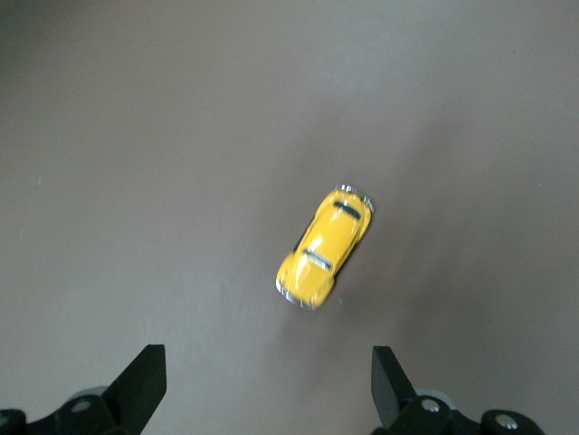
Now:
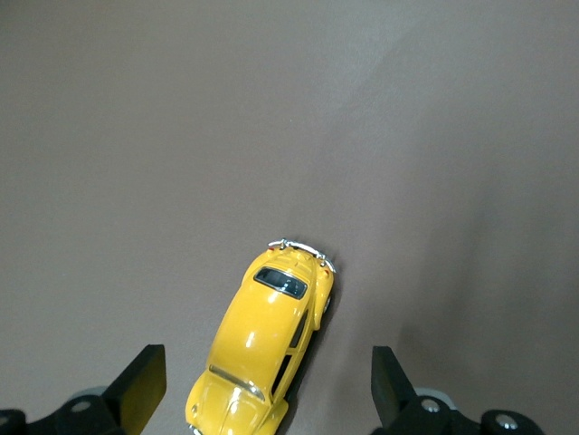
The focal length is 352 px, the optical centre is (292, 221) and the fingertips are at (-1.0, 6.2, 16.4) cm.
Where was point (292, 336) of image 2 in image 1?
[351, 241]
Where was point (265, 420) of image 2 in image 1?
[325, 285]
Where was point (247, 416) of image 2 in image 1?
[316, 278]
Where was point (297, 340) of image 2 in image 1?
[350, 244]
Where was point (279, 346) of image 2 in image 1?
[344, 243]
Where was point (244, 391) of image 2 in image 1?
[318, 264]
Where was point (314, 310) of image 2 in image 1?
[361, 231]
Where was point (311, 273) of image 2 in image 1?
[362, 208]
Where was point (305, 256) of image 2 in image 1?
[357, 198]
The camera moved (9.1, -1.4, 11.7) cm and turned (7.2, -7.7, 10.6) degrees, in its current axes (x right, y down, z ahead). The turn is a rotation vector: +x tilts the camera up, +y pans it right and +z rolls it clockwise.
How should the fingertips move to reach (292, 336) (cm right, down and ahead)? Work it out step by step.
In image 1: (351, 241)
Lens distortion: small
Corrected for the turn = (351, 241) rotated by (-7.2, 7.7, -10.6) degrees = (409, 271)
Disparity in x = 409 - 292 = 117 px
Pixels from centre = 409 - 292 = 117 px
Depth = (focal length · move right - pixels from centre · move ahead) / disparity = (352 · 9.1 - 117 · 11.7) / 117 = (3203.2 - 1368.9) / 117 = 1834.3 / 117 = 15.7 cm
Right of the camera = (x - centre x) · depth / focal length = (292 - 292) · 15.7 / 352 = 0.0 cm
Down from the camera = (y - centre y) · depth / focal length = (336 - 221) · 15.7 / 352 = 5.1 cm
From the fingertips = (right, down, depth) - fingertips = (0.0, 5.1, 15.7) - (-1.0, 6.2, 16.4) = (1.0, -1.1, -0.7) cm
Between the fingers? maybe
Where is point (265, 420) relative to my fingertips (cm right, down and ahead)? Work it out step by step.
In image 1: (325, 285)
Lens distortion: small
Corrected for the turn = (325, 285) rotated by (-7.2, 7.7, -10.6) degrees = (391, 322)
Disparity in x = 391 - 265 = 126 px
Pixels from centre = 391 - 292 = 99 px
Depth = (focal length · move right - pixels from centre · move ahead) / disparity = (352 · 9.1 - 99 · 11.7) / 126 = (3203.2 - 1158.3) / 126 = 2044.9 / 126 = 16.2 cm
Right of the camera = (x - centre x) · depth / focal length = (265 - 292) · 16.2 / 352 = -1.2 cm
Down from the camera = (y - centre y) · depth / focal length = (420 - 221) · 16.2 / 352 = 9.2 cm
From the fingertips = (right, down, depth) - fingertips = (-1.2, 9.2, 16.2) - (-1.0, 6.2, 16.4) = (-0.2, 3.0, -0.2) cm
Between the fingers? no
